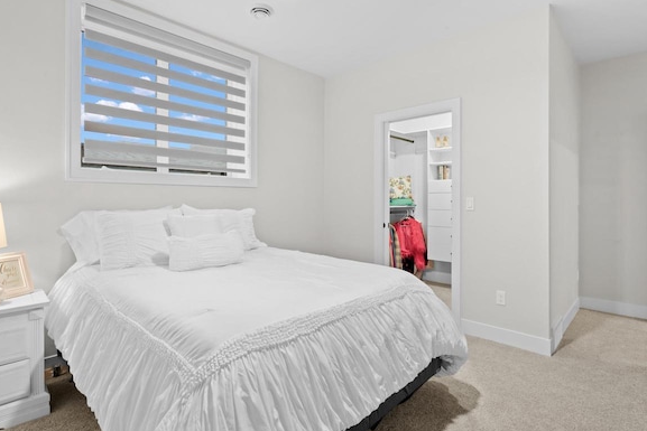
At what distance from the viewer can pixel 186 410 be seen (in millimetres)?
1046

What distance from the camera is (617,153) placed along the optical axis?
12.3ft

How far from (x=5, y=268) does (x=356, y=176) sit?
300 centimetres

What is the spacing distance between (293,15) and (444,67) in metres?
1.42

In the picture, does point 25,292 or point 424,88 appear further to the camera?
point 424,88

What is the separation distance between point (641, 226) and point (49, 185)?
514 centimetres

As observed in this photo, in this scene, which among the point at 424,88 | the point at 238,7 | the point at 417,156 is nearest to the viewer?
the point at 238,7

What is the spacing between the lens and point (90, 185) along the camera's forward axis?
2574 millimetres

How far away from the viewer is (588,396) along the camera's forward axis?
2.13 m

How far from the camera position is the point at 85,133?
2.57 meters

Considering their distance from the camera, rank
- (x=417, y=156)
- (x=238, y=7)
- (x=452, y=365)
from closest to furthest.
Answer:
(x=452, y=365) → (x=238, y=7) → (x=417, y=156)

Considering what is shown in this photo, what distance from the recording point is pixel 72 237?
2.38 meters

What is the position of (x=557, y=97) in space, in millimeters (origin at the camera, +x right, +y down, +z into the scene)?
(1906, -958, 2946)

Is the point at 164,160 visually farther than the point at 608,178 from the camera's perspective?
No

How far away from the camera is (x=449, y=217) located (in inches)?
189

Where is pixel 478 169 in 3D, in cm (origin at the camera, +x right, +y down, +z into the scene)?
(132, -39, 309)

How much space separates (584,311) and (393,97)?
3001 millimetres

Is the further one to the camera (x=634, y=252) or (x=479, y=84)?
(x=634, y=252)

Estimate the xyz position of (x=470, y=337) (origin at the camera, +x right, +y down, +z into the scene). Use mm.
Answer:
(1247, 1036, 3103)

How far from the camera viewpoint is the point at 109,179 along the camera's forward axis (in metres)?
2.65

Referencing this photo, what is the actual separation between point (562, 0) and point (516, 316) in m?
2.40

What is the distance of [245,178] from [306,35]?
4.67 feet

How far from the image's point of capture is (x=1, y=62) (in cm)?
222
